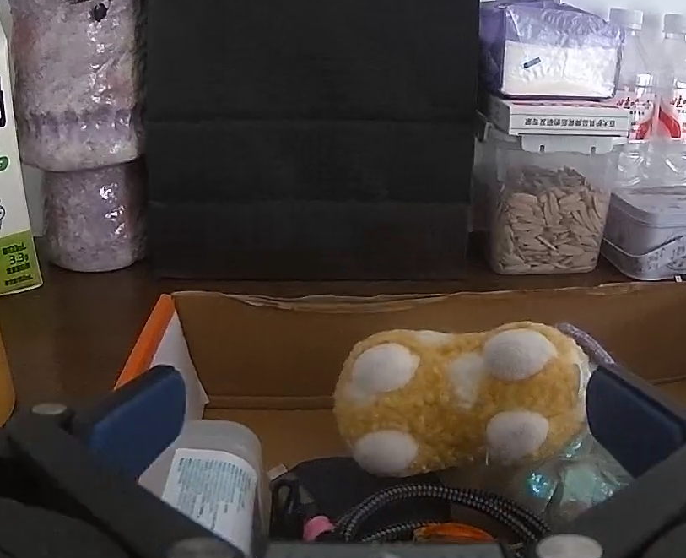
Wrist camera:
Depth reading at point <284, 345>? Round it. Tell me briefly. 13 inches from the camera.
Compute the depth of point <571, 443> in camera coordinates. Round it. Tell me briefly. It's 9 inches away.
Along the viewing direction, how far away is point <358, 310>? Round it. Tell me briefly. Close to 13 inches.
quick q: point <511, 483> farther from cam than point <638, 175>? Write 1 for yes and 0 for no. 0
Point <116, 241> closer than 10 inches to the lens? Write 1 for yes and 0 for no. 0
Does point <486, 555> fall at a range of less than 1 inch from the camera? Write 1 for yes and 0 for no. 0
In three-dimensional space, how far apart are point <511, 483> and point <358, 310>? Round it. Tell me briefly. Close to 5 inches.
